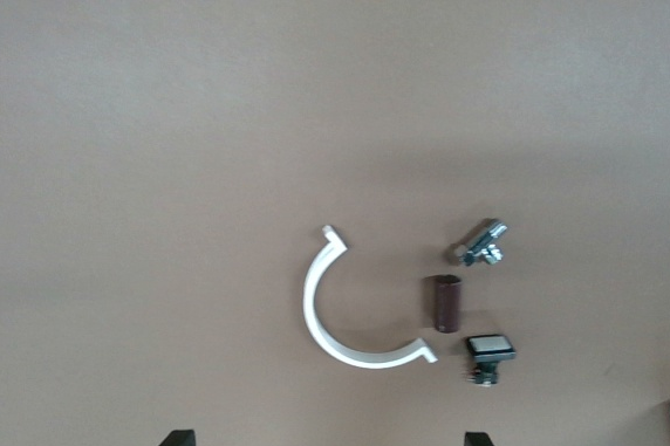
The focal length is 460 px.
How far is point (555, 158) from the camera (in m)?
0.48
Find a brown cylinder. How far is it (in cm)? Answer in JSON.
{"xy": [446, 283], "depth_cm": 49.7}
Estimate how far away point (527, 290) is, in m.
0.54
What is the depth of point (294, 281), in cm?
50.4
